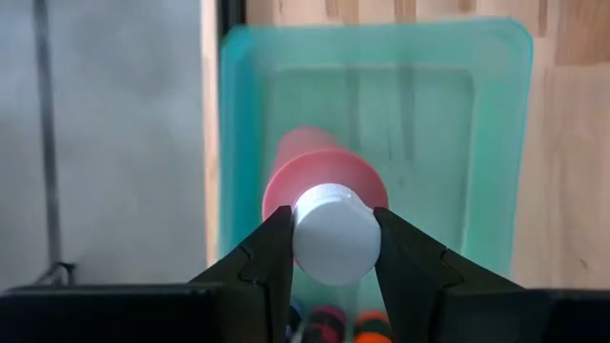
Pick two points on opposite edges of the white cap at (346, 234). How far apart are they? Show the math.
Actual size ≈ 2.6 cm
Opposite edges: (294, 234), (379, 234)
Size in the image = 379 − 294 = 85 px
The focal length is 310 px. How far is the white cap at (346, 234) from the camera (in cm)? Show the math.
Depth = focal length × actual size / size in the image = 310 × 2.6 / 85 = 9.5 cm
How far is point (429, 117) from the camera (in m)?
0.24
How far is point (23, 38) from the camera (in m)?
1.36
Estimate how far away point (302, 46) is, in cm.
22.4
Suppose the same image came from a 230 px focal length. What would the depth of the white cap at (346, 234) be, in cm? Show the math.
Depth = focal length × actual size / size in the image = 230 × 2.6 / 85 = 7.0 cm
